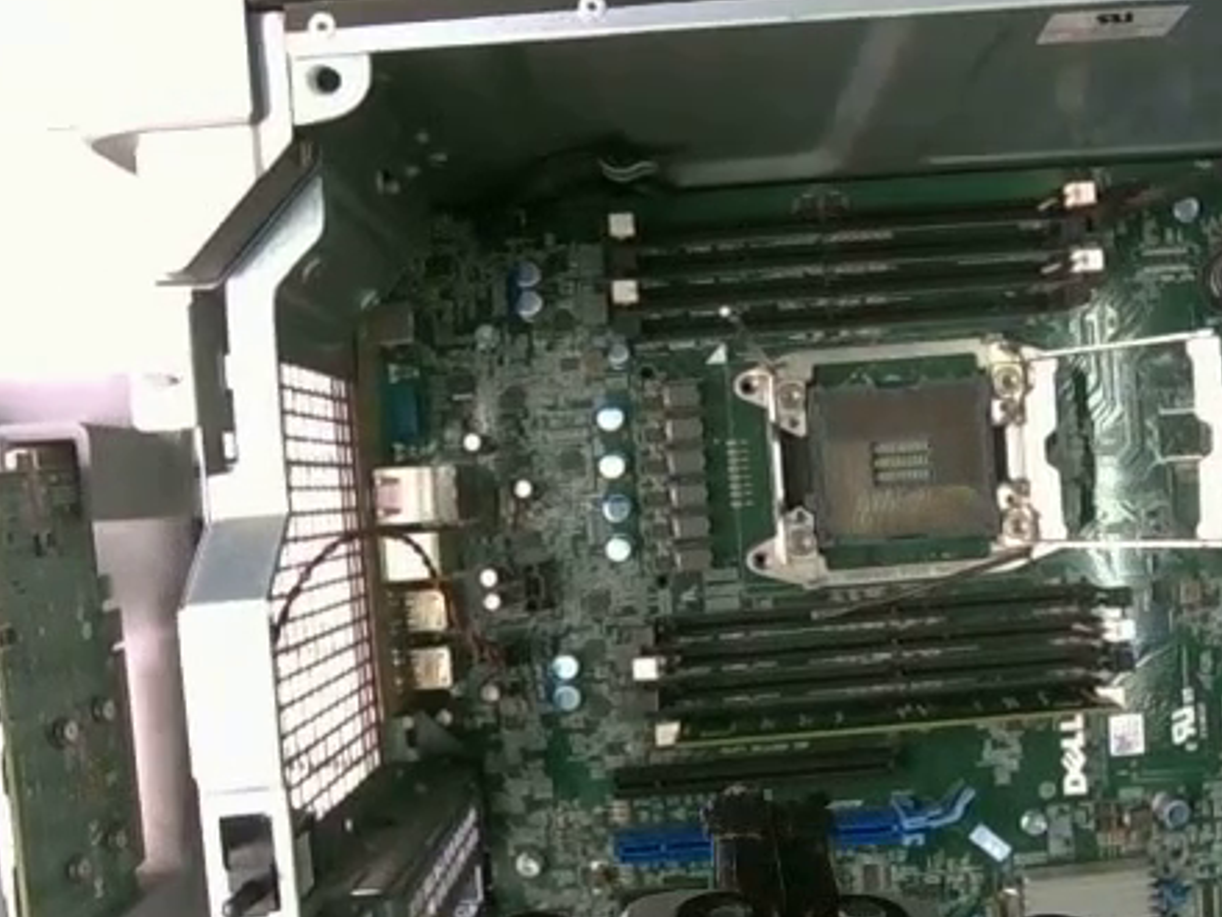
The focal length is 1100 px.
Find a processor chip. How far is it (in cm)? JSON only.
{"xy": [901, 454], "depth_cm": 34.9}
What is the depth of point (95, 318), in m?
0.366
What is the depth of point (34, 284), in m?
0.365
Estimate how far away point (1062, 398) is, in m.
0.343
